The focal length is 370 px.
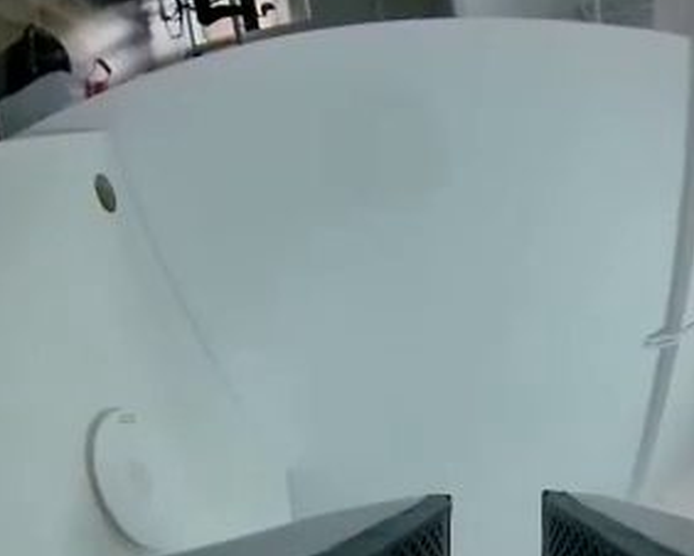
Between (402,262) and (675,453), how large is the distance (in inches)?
81.66

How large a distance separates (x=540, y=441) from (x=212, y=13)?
5.903m

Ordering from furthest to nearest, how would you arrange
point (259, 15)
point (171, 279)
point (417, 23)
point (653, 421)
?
point (259, 15)
point (653, 421)
point (171, 279)
point (417, 23)

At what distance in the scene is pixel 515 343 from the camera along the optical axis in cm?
95.6

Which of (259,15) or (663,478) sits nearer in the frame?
(663,478)

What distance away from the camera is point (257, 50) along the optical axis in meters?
0.652

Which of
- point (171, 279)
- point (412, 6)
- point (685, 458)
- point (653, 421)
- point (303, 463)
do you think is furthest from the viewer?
point (412, 6)

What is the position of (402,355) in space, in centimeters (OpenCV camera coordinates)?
(12.9, 19.1, 90.7)

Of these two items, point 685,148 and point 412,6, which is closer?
point 685,148

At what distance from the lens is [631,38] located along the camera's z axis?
2.251ft

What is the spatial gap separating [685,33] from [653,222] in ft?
2.086

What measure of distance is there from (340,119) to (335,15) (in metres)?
5.562

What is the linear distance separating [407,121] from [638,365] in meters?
1.267

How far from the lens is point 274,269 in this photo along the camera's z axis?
790 millimetres

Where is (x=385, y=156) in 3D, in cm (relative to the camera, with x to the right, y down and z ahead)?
(6.6, -24.3, 74.3)

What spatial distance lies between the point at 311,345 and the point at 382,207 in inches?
13.39

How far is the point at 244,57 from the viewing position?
654 mm

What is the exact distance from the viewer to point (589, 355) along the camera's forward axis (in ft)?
3.395

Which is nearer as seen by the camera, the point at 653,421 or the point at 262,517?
the point at 262,517

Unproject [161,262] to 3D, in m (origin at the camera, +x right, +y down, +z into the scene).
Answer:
(-0.358, -0.033, 0.749)

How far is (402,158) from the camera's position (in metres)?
0.749

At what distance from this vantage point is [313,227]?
77.3 centimetres

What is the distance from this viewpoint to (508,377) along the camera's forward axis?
0.995 m
